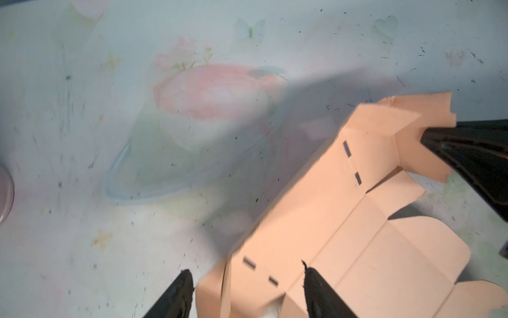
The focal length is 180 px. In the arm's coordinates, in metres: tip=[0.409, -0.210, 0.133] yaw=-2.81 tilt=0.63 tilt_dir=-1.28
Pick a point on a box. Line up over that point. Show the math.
Box: pixel (392, 265)
Spot straight below the gripper: (242, 236)
Gap right in the picture ≈ 0.179 m
Gap up in the picture ≈ -0.032 m
Picture right, in the arm's axes = (cos(yaw), sin(yaw)) = (cos(-2.81), sin(-2.81)) = (-0.946, -0.326)
Picture up, in the arm's axes = (-sin(yaw), cos(yaw)) = (0.326, -0.946)
Move = gap right × picture right + gap up × picture up = 0.179 × (-0.946, -0.326) + (-0.032) × (0.326, -0.946) = (-0.180, -0.028) m
Goal = tip + move = (0.409, -0.210) + (-0.180, -0.028) = (0.229, -0.238) m
Length of the move = √((-0.180)² + (-0.028)²) = 0.182 m
Already lined up (within 0.02 m)? 0.182 ≥ 0.02, so no
